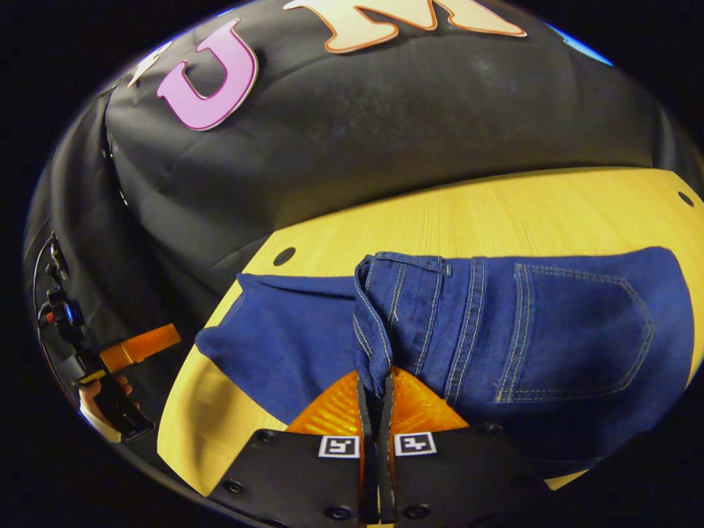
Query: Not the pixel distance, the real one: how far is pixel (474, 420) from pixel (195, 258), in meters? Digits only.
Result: 0.742
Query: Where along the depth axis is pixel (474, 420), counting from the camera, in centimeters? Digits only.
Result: 9.4
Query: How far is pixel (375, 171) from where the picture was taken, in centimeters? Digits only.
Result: 34.7
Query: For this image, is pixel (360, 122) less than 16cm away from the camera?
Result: no
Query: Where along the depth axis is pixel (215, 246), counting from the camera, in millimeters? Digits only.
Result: 538
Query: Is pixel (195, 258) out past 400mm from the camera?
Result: yes
